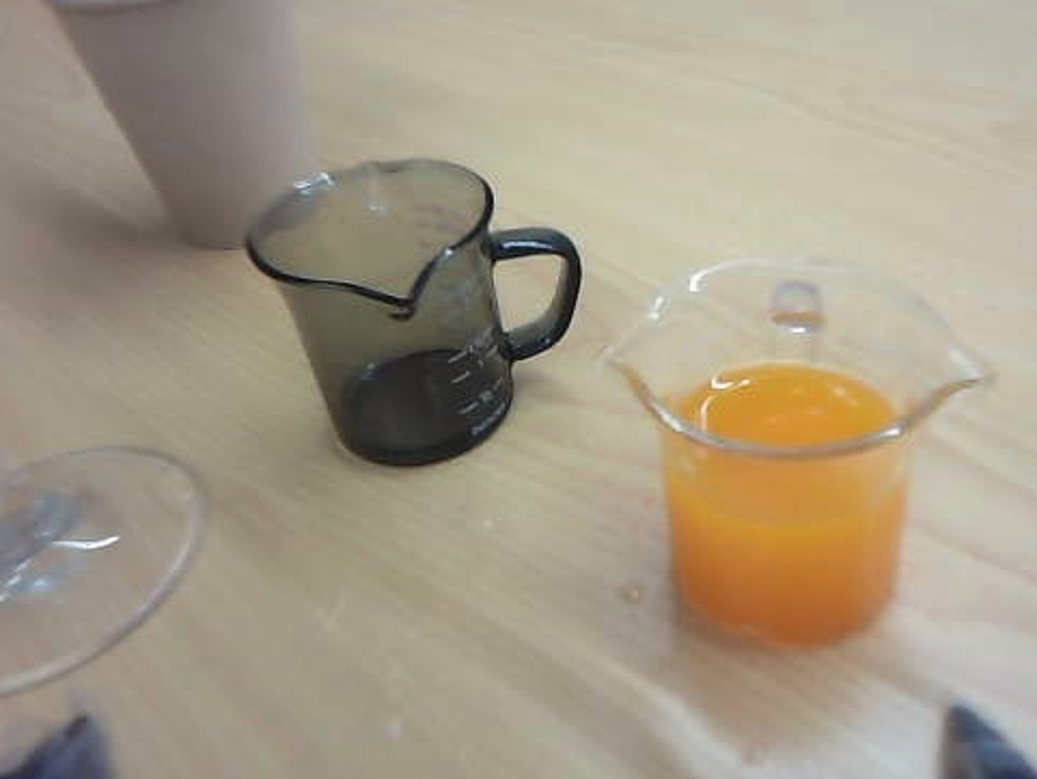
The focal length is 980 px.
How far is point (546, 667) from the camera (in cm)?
20.4
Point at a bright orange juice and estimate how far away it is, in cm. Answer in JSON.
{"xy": [783, 540], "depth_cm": 18.2}
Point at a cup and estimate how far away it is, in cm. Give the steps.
Position in the image: (188, 55)
Edges: (119, 122), (289, 20)
Apparent span = sqrt((289 - 119)**2 + (122 - 20)**2) = 198 px
Real span ~ 6.4 cm
Depth = focal length * real span / apparent span = 980 * 6.4 / 198 = 31.7 cm
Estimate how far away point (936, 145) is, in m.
0.365
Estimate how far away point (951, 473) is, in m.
0.237
